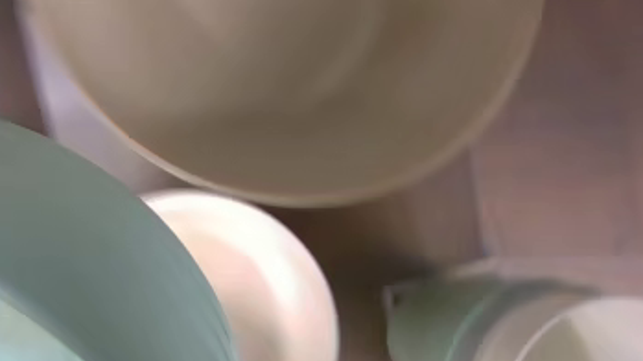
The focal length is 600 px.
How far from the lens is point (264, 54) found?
11.16 inches

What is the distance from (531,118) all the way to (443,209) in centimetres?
7.1

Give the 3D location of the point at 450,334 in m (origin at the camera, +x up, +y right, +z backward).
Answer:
(-0.063, 0.051, -0.245)

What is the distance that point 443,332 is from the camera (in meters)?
0.253

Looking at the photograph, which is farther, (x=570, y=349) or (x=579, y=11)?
(x=579, y=11)

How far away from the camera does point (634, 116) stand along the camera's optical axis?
364mm

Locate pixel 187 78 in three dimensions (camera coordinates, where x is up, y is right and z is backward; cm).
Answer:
(4.6, -6.1, -26.8)

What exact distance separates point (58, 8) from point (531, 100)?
0.247 meters

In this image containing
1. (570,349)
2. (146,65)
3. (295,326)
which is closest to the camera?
(570,349)

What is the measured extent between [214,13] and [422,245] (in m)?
0.159

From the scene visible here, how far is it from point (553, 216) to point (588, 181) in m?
0.029

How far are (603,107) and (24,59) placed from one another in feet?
1.013

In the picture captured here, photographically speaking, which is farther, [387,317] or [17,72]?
[387,317]

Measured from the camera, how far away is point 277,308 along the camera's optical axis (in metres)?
0.284

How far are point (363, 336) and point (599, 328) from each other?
0.410 feet

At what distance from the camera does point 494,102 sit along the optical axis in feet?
0.843

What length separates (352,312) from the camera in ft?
1.034

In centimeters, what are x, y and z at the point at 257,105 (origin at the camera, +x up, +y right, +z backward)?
(3.4, -3.1, -27.9)

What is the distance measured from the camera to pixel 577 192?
1.158 feet

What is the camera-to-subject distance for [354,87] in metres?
0.288

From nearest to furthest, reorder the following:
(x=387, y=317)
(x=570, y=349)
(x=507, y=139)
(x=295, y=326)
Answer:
1. (x=570, y=349)
2. (x=295, y=326)
3. (x=387, y=317)
4. (x=507, y=139)

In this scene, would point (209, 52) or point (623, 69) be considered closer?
point (209, 52)

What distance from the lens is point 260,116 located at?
0.910 feet
